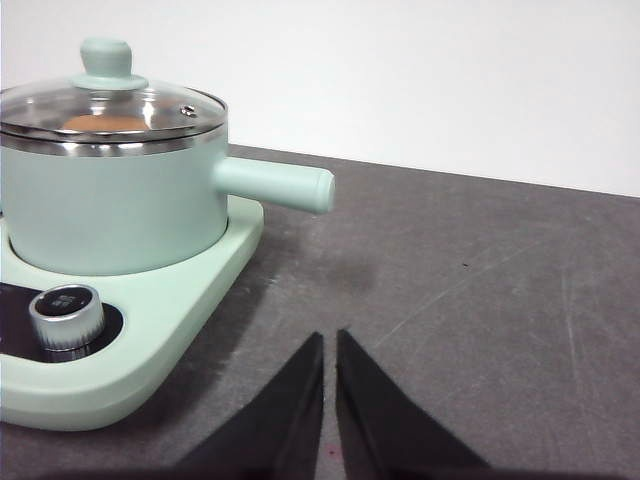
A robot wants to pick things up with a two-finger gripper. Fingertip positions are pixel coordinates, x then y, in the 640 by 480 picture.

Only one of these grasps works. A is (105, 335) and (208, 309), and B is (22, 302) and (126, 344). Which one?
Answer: B

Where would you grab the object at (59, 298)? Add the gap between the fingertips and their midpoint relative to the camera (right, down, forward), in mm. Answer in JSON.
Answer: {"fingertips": [[9, 338], [124, 311]], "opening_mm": 55, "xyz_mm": [-138, 46, 243]}

